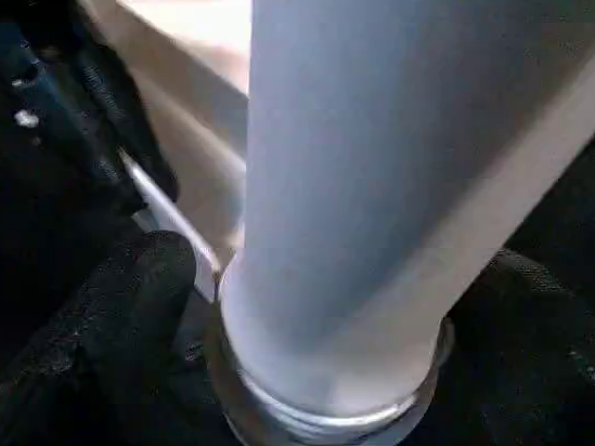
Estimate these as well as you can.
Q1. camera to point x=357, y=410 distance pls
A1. 8.5 cm.

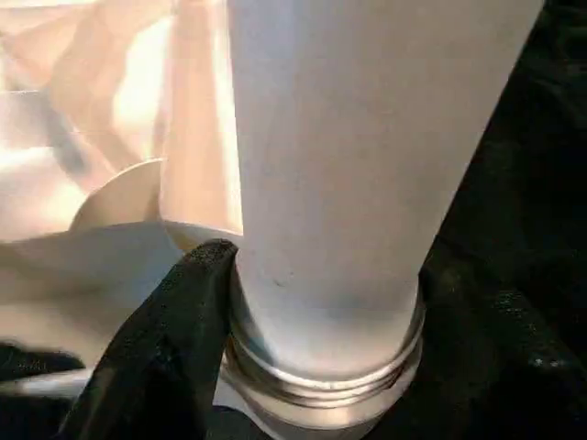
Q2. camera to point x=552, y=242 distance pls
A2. 23.1 cm.

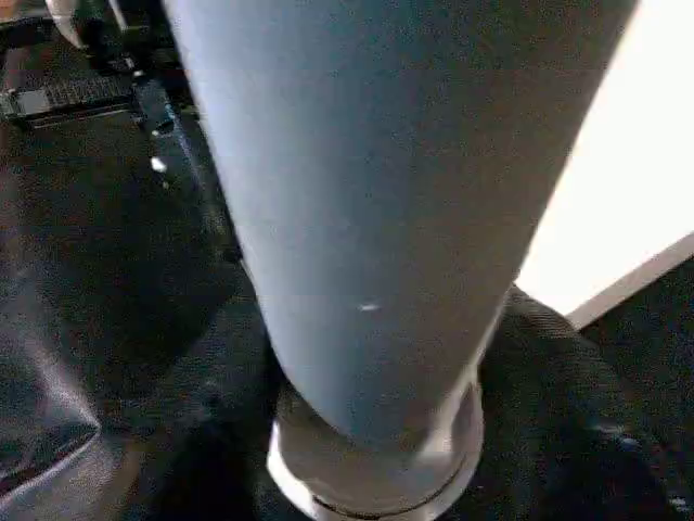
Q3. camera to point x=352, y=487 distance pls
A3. 9.4 cm.

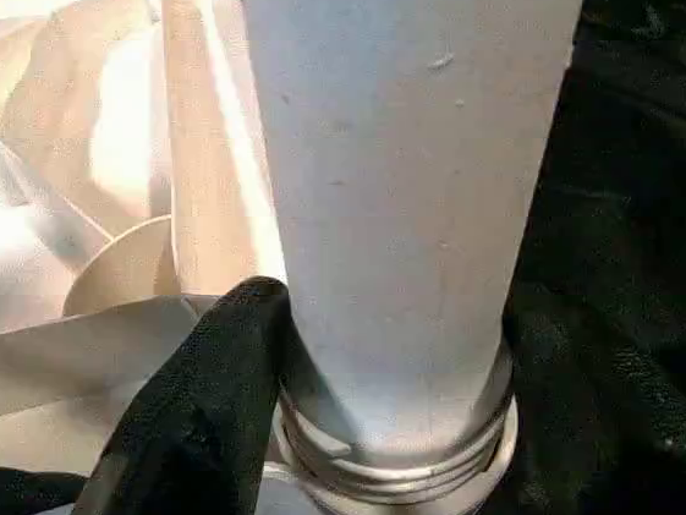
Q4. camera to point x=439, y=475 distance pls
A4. 9.3 cm.

